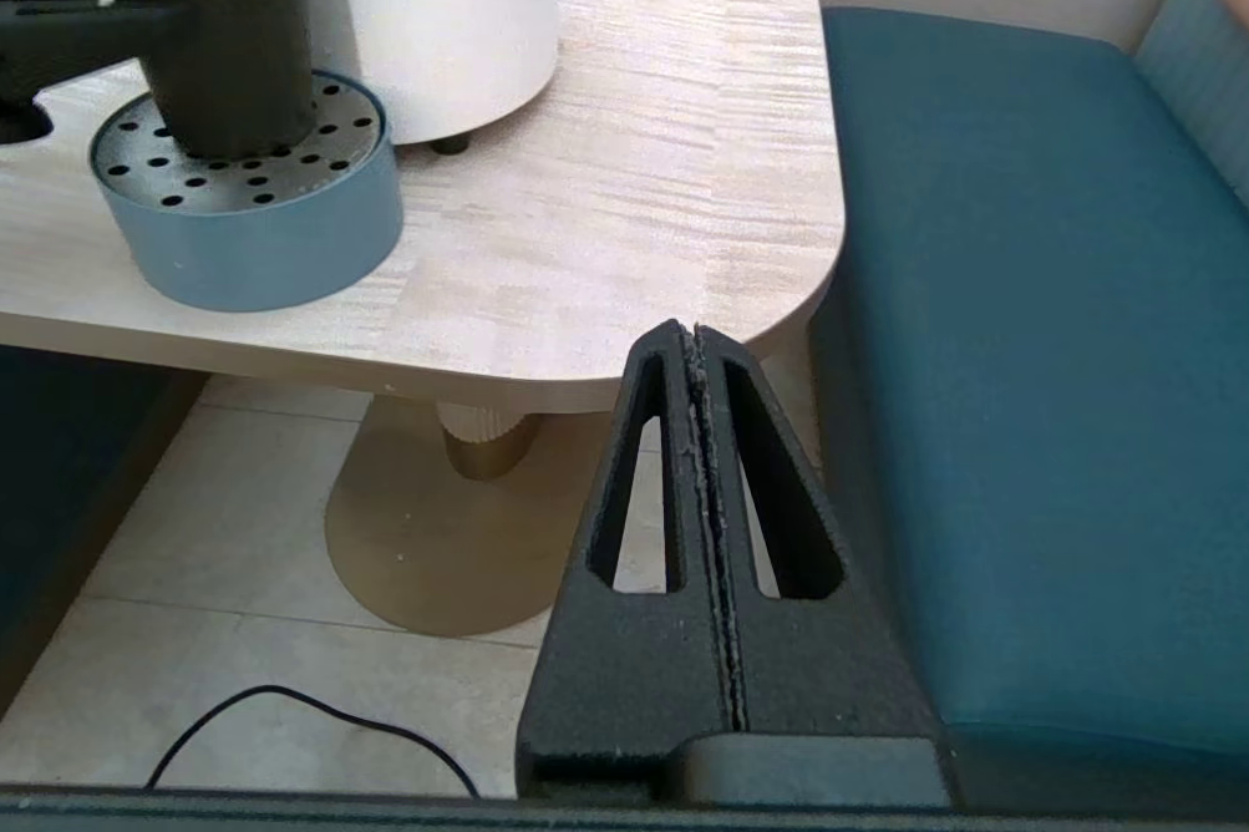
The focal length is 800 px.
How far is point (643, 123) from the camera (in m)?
0.457
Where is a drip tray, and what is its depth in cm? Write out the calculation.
Position in the image: (248, 229)
Opposite edges: (113, 217), (399, 174)
Span in pixels = √((399 − 113)² + (217 − 174)²) = 289 px
Actual span ≈ 11.5 cm
Depth = focal length × actual span / span in pixels = 800 × 11.5 / 289 = 31.8 cm
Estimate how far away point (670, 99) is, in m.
0.476
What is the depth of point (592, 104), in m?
0.470
